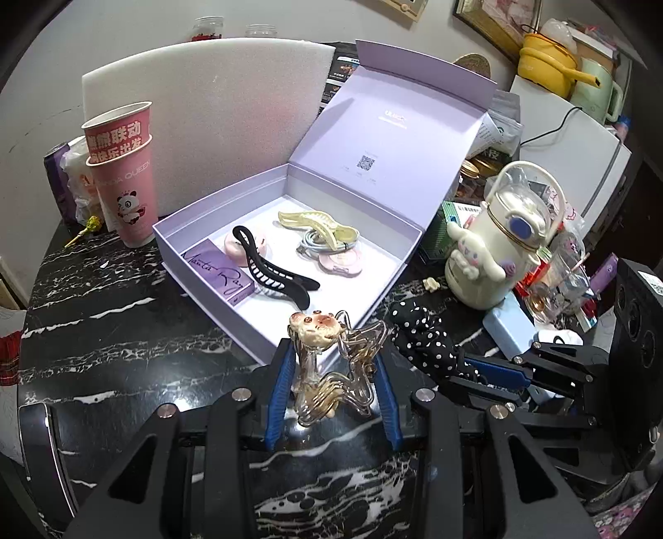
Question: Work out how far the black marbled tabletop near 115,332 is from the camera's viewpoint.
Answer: 19.0 cm

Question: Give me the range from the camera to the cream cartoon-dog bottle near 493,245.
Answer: 23.4 cm

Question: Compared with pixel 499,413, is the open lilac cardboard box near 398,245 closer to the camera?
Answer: no

